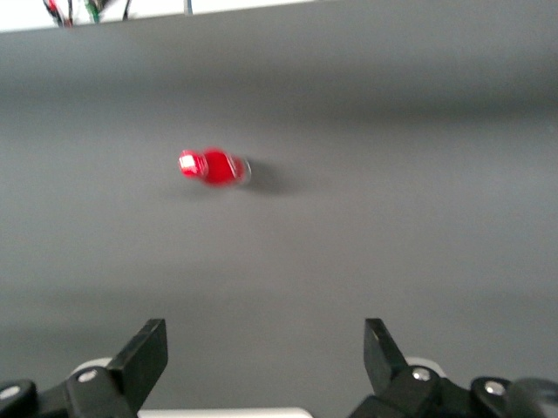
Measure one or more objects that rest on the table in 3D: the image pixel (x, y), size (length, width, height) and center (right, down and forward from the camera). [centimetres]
red bottle: [213, 166]; [5.0, 4.8, 17.1]; [-8.2, -5.6, 48.2] cm

